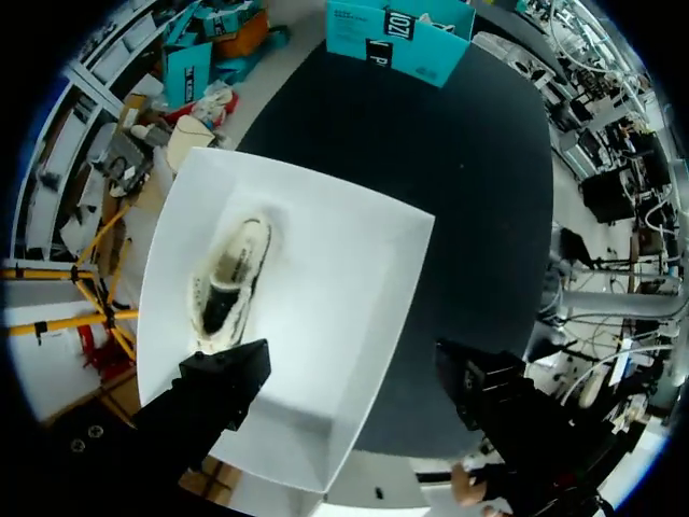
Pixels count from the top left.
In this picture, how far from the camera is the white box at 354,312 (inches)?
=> Maybe 13.4 inches.
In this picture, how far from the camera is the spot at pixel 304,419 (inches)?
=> Maybe 12.6 inches.
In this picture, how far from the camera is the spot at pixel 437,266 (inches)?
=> Maybe 14.3 inches.
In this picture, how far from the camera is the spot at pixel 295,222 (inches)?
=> Maybe 13.3 inches.
